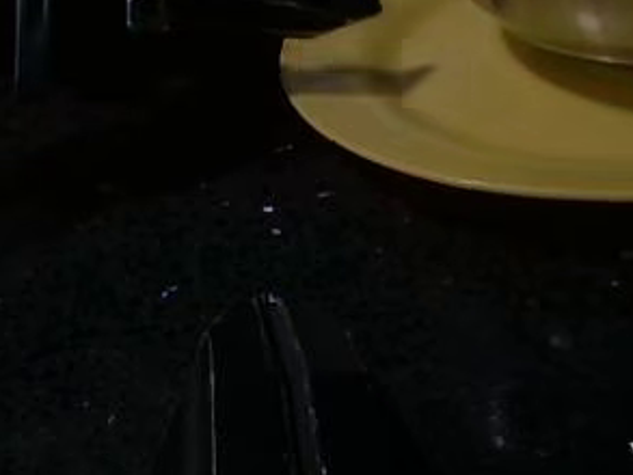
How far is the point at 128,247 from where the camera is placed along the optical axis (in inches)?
9.74

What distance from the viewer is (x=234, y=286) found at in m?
0.228

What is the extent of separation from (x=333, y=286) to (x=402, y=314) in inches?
0.82

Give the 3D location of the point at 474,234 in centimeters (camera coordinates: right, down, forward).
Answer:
(4.0, -0.2, 22.8)

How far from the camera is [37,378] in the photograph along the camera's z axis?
213 millimetres

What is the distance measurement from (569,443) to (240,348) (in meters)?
0.109

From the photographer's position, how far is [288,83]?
269 mm

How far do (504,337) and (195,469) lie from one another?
0.444 ft

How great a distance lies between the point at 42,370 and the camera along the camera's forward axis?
8.48 inches

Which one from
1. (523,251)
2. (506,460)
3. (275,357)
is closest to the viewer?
(275,357)

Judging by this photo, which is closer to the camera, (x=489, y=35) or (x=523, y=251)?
(x=523, y=251)

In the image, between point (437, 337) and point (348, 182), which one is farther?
point (348, 182)

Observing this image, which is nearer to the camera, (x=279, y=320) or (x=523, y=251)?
(x=279, y=320)

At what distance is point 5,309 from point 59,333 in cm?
2.3

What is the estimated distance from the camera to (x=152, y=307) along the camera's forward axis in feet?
0.743

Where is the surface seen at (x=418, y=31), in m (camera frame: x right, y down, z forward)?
(0.036, -0.075, 0.308)

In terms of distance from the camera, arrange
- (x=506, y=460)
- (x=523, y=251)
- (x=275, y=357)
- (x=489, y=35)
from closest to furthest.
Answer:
(x=275, y=357) → (x=506, y=460) → (x=523, y=251) → (x=489, y=35)

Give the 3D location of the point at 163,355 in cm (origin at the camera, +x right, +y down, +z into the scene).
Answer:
(-3.8, 2.9, 21.3)

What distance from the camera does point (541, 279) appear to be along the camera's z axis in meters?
0.211

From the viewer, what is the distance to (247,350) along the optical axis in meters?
0.088

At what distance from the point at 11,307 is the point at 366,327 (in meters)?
0.102

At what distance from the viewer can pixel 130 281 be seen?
23.6 centimetres

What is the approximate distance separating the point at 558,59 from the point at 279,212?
0.106 metres
